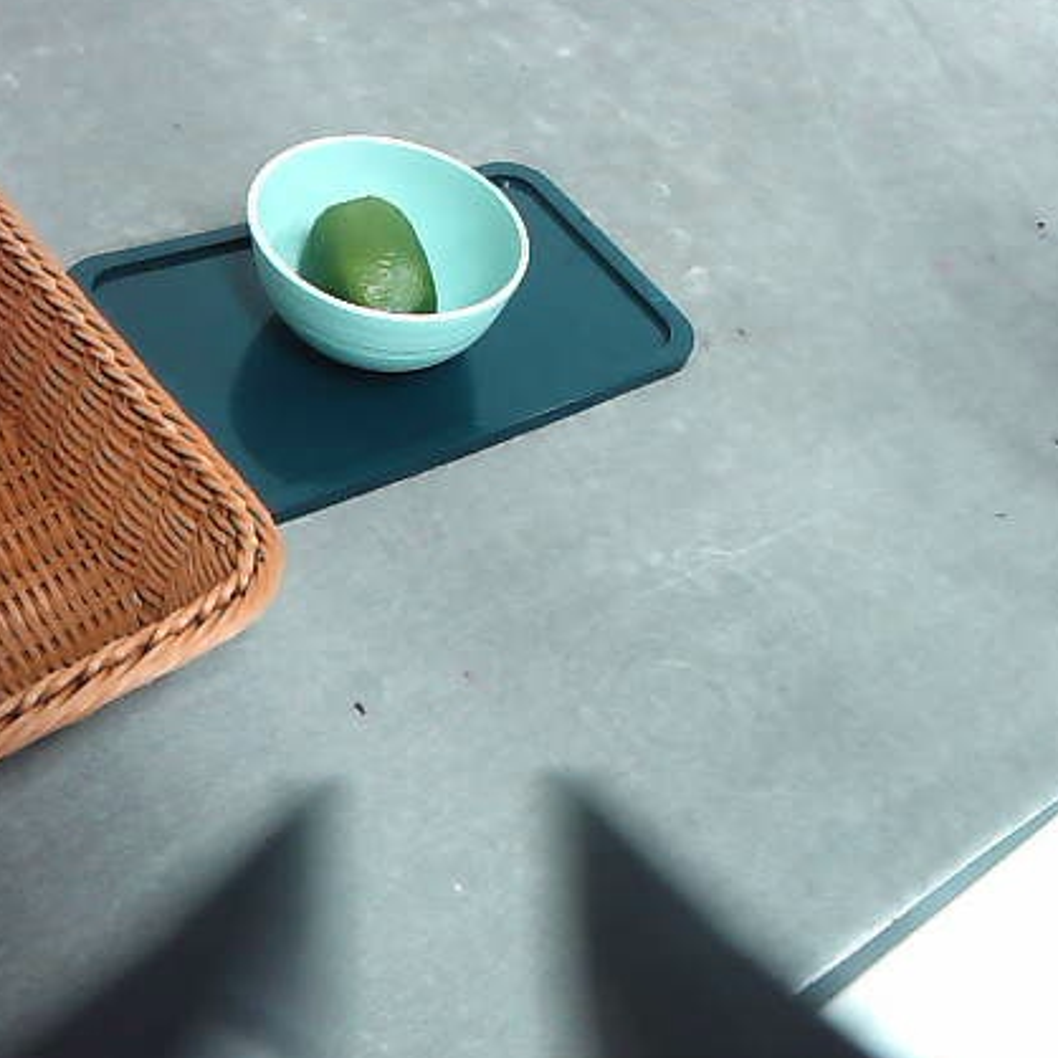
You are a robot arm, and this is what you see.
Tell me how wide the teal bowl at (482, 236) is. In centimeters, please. ~11.7 centimeters.
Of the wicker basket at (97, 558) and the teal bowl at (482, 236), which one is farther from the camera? The teal bowl.
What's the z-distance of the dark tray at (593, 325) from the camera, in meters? ~0.552 meters.
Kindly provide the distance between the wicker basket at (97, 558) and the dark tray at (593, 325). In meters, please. ~0.264 meters.
